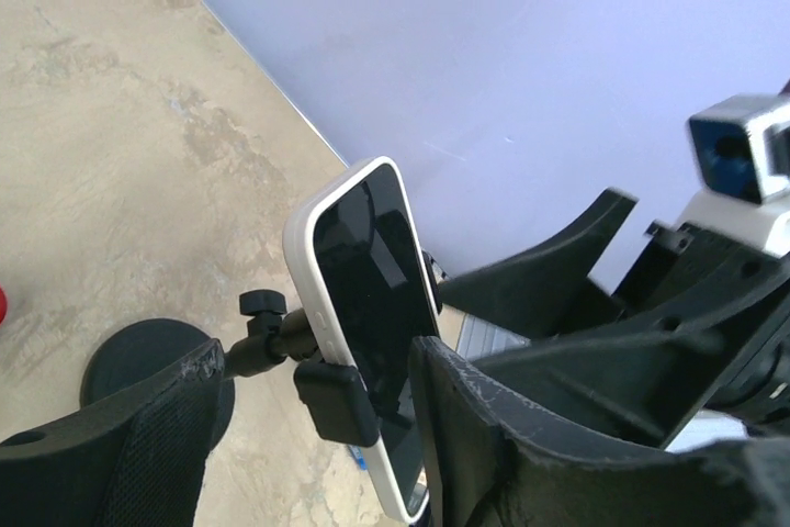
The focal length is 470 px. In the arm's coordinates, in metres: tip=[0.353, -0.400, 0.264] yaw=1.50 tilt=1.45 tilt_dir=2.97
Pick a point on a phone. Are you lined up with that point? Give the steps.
Phone: pixel (351, 247)
Where the gripper would land if it went straight down: (92, 465)
Offset right in the picture ~ 0.005 m
Offset up in the picture ~ 0.038 m
Picture right, in the arm's axes = (cos(yaw), sin(yaw)) = (cos(1.50), sin(1.50)) = (0.071, 0.997)
Picture up, in the arm's axes = (-sin(yaw), cos(yaw)) = (-0.997, 0.071)
Move = offset right * picture right + offset up * picture up = 0.005 * (0.071, 0.997) + 0.038 * (-0.997, 0.071) = (-0.038, 0.008) m
Goal = tip + move = (0.353, -0.400) + (-0.038, 0.008) = (0.315, -0.392) m
Distance to move = sqrt((-0.038)**2 + 0.008**2) = 0.039 m
Lined up (within 0.02 m)? 0.039 >= 0.02, so no
